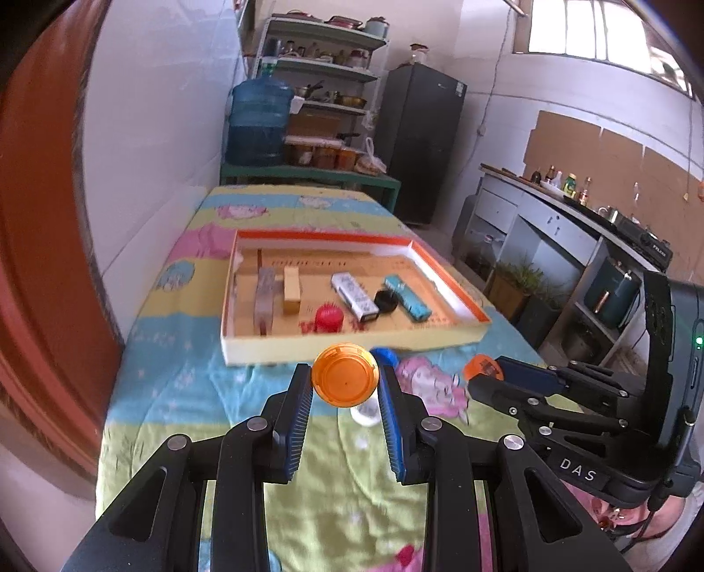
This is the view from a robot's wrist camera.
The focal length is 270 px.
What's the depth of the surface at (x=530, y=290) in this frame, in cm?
around 119.6 centimetres
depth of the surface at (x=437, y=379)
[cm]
around 25.4 centimetres
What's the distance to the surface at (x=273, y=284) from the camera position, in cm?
around 29.1 centimetres
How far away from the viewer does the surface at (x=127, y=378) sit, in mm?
around 174 millimetres
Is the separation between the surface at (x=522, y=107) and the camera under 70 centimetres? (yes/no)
no
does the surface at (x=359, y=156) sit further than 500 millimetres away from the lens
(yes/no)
yes
